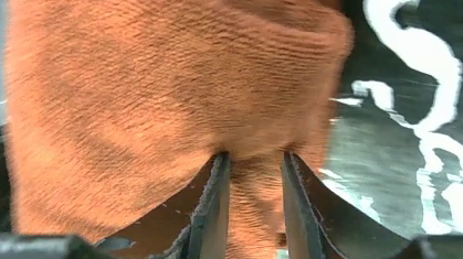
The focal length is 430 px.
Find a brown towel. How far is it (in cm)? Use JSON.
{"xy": [178, 33], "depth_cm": 11.5}
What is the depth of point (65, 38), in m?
0.119
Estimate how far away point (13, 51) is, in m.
0.127
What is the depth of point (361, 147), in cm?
16.0
